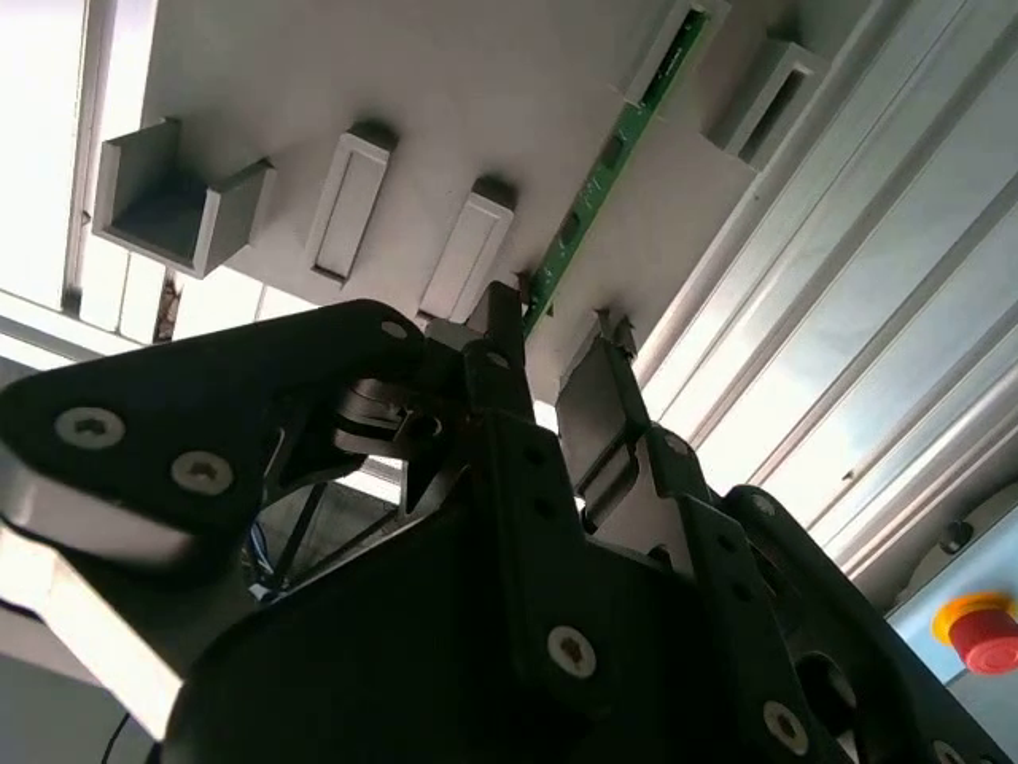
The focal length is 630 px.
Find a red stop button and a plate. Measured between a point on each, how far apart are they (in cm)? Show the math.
Red stop button: at (983, 631), depth: about 27.1 cm
Plate: at (396, 80), depth: about 21.2 cm
Difference across the image: about 32.3 cm
Depth difference = 27.1 - 21.2 = 5.9 cm
Distance = sqrt(difference across the image^2 + depth difference^2) = sqrt(32.3^2 + 5.9^2) = 32.8 cm
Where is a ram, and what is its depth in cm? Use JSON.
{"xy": [600, 166], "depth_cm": 22.0}
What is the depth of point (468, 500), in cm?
9.0
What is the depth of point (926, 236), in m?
0.237
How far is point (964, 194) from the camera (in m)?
0.229
